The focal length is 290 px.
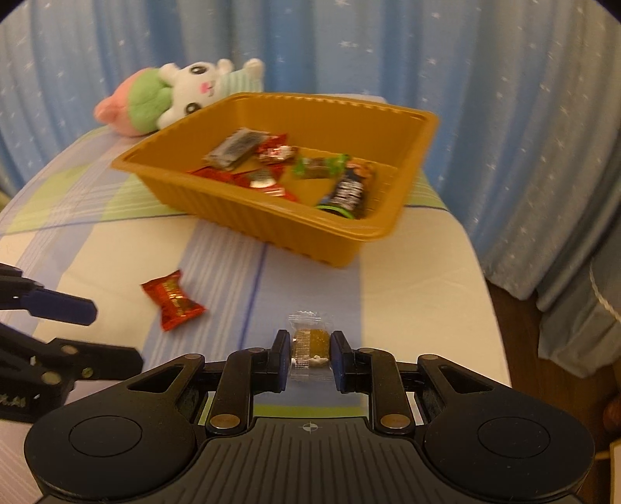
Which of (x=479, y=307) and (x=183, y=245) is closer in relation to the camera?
(x=479, y=307)

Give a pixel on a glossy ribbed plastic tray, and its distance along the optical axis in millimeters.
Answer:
[271, 227], 201 millimeters

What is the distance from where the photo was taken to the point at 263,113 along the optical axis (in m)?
0.34

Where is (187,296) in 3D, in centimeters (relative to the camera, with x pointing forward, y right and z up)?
(19.1, -8.5, -1.9)

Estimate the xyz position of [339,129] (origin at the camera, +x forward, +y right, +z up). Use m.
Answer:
(0.305, 0.033, 0.160)

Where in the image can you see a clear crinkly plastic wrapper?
[308, 343]

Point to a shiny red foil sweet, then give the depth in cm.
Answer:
(173, 300), 18.4 cm

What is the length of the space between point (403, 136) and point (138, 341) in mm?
309

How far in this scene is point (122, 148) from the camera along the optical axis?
0.42m

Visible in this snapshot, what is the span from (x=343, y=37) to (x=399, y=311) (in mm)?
592

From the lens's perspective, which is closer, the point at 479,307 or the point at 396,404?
the point at 396,404

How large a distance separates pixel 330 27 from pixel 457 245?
21.70 inches

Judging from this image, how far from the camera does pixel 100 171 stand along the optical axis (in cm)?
37.3

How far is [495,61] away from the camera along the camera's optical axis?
43.3 cm

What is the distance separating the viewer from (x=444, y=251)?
0.22 meters

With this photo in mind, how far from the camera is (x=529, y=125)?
58.1 centimetres

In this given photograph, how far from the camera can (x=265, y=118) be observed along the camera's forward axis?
13.32 inches

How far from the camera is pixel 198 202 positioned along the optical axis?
0.740ft

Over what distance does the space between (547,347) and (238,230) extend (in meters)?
1.26
